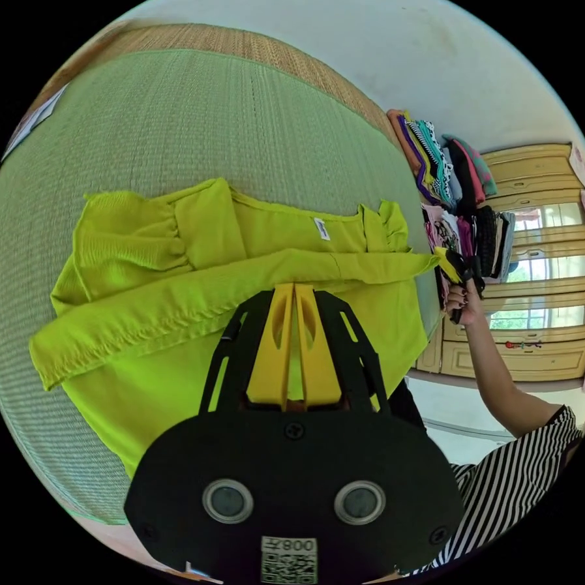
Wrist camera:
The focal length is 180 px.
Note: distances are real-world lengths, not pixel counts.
If I drew a straight line from the point at x=272, y=209 to the point at x=415, y=220, how long would it be? A rough figure will do. Reply in plain English. Looks like 602 millimetres.
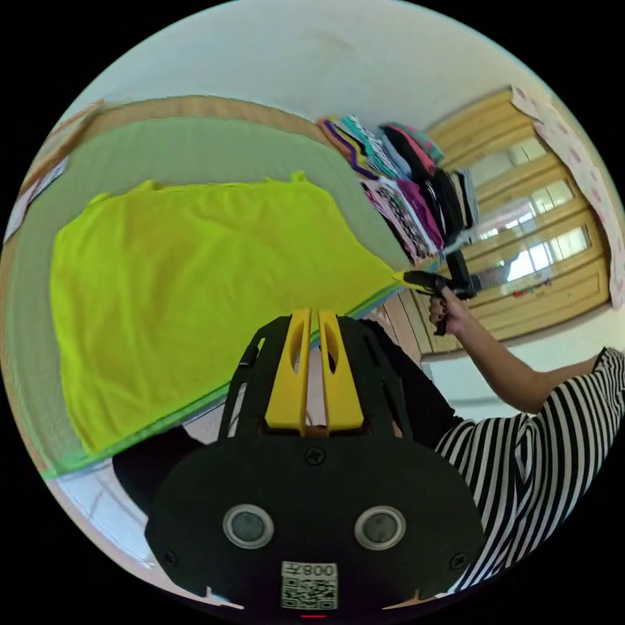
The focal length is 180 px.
If I drew a straight line from the point at x=361, y=269 to the point at x=335, y=431, how long would it be? A rough figure will do. Reply in plain English. Looks like 393 millimetres.
